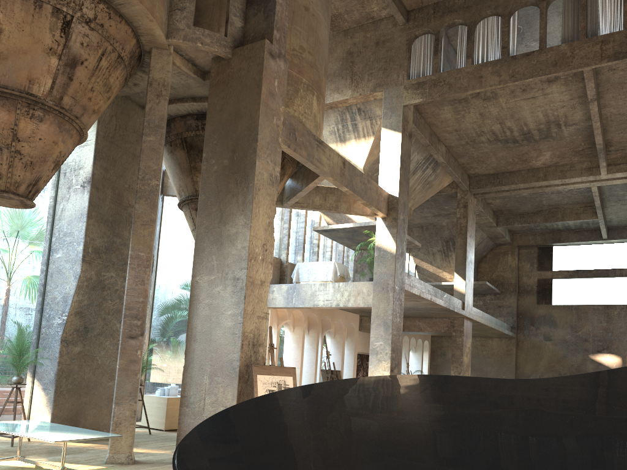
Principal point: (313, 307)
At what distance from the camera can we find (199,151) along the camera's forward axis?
10765mm

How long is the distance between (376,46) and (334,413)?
16.0 m

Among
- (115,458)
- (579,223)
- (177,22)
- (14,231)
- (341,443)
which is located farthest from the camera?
(14,231)

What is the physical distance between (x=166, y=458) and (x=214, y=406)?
4.64 ft

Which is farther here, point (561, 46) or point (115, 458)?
point (561, 46)

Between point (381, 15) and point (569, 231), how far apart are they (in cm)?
1703

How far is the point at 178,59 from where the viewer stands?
8.72 m

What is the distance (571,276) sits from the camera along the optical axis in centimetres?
2732

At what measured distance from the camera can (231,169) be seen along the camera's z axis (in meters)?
8.22

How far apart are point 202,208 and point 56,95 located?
8.16ft

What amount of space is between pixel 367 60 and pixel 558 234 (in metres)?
16.8

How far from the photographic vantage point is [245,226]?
7.92m

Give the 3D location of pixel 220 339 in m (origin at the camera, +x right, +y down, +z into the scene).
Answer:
(-1.37, 0.47, 7.88)

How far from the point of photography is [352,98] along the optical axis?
51.0 ft

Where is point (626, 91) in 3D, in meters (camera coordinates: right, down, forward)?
(8.28, -5.72, 14.22)

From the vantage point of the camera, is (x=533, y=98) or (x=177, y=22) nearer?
(x=177, y=22)

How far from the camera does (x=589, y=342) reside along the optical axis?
26.5 metres

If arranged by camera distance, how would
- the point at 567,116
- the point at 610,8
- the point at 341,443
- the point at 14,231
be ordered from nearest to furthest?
the point at 341,443, the point at 610,8, the point at 567,116, the point at 14,231

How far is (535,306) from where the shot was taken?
28.0 m

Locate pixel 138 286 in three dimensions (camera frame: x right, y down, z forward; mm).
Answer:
(-2606, -321, 7994)

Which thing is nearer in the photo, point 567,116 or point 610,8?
point 610,8

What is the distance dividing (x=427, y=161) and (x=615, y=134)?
5784 mm

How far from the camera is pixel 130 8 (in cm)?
749
